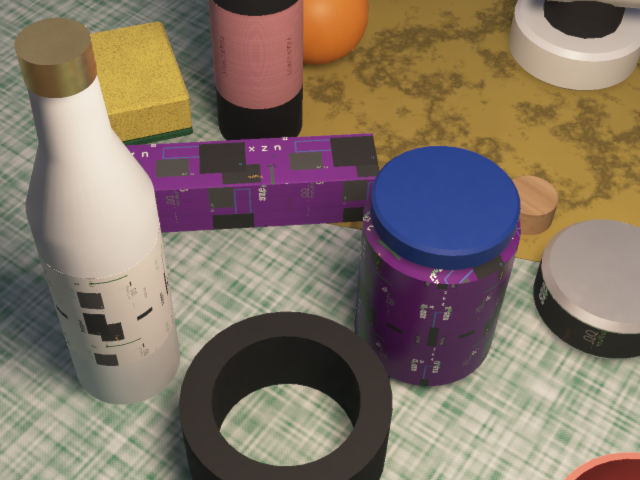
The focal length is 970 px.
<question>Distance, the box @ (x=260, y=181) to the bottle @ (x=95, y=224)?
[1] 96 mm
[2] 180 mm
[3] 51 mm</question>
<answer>2</answer>
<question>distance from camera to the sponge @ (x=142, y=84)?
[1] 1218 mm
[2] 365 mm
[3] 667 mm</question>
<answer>3</answer>
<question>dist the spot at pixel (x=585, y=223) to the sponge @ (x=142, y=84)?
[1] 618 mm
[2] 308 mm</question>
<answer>2</answer>
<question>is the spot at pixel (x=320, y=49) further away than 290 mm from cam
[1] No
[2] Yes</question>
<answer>2</answer>
